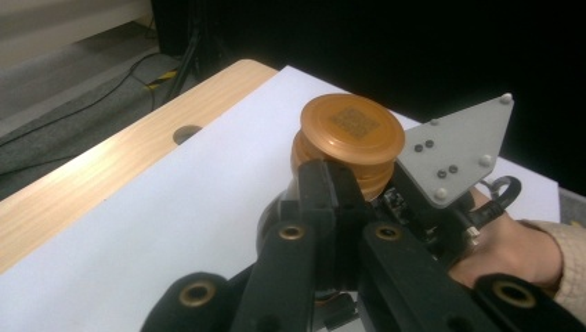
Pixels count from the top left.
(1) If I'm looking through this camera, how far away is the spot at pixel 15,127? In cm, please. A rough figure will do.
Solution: 129
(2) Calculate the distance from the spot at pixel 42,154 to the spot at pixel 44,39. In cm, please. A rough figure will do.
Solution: 48
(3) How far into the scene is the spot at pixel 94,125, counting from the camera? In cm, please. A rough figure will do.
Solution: 137
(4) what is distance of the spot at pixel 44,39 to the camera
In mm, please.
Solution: 1235
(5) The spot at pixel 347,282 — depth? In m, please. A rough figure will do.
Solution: 0.08
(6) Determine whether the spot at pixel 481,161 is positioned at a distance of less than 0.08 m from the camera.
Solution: no
